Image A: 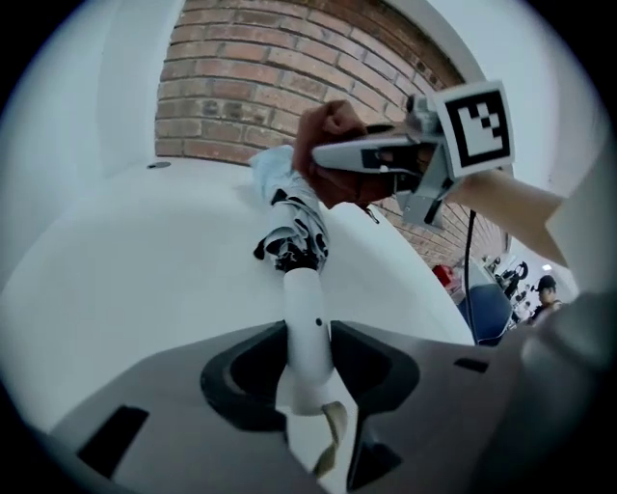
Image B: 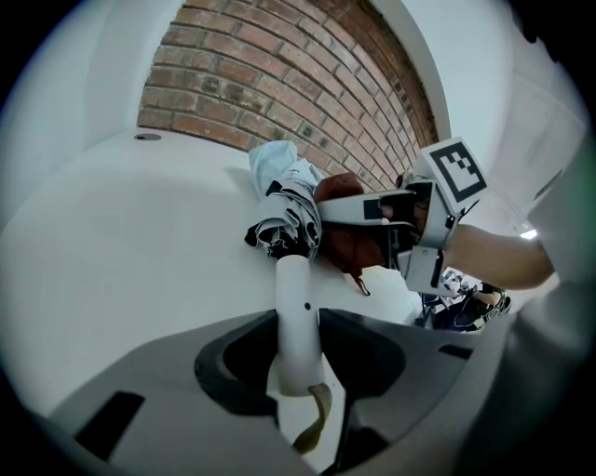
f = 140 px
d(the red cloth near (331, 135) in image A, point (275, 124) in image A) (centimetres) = 32.9
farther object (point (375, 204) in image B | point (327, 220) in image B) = point (327, 220) in image B
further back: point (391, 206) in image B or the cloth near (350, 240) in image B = cloth near (350, 240) in image B
